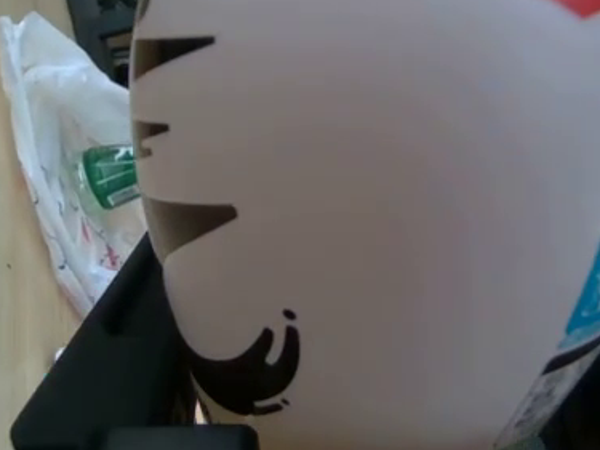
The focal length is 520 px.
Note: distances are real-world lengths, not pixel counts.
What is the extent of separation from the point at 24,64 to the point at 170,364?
1.487ft

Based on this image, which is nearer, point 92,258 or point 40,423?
point 40,423

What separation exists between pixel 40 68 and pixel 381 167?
0.47 meters

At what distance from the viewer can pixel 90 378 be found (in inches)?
2.97

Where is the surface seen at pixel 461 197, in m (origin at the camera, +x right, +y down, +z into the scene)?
(0.017, -0.003, 0.055)

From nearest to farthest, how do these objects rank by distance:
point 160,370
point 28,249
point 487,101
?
point 487,101, point 160,370, point 28,249

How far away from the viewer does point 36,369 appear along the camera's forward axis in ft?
1.13

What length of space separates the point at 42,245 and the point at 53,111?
5.97 inches

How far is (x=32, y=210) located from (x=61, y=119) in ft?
0.52

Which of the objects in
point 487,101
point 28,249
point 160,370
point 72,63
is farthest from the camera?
point 72,63

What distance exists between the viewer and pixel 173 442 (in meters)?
0.07

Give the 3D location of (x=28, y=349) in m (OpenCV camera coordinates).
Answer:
(-0.173, 0.079, 0.344)

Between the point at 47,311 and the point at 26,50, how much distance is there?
22.5cm

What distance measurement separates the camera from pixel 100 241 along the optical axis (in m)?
0.57

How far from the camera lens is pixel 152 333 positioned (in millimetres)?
83

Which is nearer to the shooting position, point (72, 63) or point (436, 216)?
point (436, 216)

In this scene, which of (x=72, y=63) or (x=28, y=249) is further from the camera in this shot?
(x=72, y=63)

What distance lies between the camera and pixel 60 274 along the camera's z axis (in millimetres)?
416

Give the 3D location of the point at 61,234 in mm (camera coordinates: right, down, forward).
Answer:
(-182, 7, 410)

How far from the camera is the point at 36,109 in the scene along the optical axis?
45.3cm

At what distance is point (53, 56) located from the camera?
478 millimetres

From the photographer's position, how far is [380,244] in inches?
2.30

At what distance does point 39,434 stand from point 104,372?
0.036 feet
